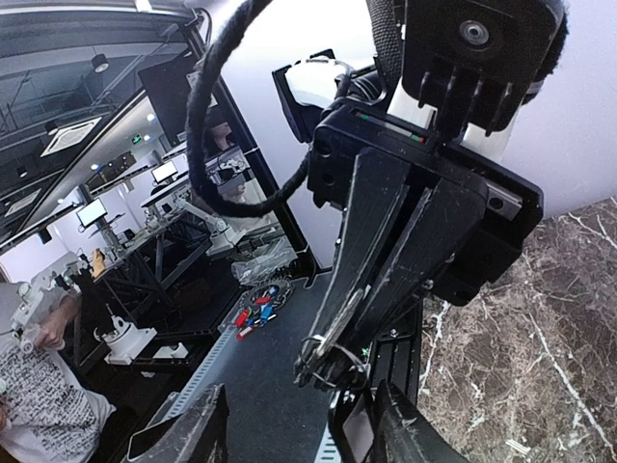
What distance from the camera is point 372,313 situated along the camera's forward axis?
95 millimetres

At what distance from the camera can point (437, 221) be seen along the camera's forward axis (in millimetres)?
101

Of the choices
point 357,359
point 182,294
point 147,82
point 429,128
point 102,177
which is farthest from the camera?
point 102,177

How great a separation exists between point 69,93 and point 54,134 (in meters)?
0.618

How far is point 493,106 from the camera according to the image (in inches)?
2.93

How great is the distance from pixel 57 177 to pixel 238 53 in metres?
5.621

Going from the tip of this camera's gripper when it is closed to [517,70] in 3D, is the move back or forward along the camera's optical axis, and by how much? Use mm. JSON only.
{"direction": "back", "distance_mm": 33}

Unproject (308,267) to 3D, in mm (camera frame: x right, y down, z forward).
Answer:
(23, 93, 864)

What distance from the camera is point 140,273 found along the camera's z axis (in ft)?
10.761

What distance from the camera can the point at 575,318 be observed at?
0.346 metres

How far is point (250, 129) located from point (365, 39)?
340 millimetres

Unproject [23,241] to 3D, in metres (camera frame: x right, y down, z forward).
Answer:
(-2.607, 0.089, 2.374)

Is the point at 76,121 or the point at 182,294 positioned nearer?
the point at 182,294

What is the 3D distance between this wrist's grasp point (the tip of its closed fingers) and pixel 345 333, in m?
0.026

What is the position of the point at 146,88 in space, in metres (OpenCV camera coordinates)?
(-0.391, -0.367, 0.729)

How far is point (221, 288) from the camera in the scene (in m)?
3.050

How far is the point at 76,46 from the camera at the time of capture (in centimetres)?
255.4

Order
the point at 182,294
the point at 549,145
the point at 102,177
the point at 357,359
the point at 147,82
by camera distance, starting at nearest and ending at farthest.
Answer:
the point at 357,359
the point at 549,145
the point at 147,82
the point at 182,294
the point at 102,177

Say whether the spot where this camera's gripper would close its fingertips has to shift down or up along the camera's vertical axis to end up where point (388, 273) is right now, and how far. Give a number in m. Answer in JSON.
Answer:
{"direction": "up", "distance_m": 0.039}

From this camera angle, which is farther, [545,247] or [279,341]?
[279,341]

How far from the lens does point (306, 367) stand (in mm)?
92

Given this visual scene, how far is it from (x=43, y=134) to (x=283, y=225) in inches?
184.61

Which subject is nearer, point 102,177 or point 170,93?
point 170,93

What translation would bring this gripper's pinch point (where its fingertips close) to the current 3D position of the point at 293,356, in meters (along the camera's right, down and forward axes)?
(-0.011, 0.184, 0.506)

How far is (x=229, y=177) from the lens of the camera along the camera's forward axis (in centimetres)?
95.6

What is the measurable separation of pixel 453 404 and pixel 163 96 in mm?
897

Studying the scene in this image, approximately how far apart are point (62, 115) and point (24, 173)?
117.2 cm
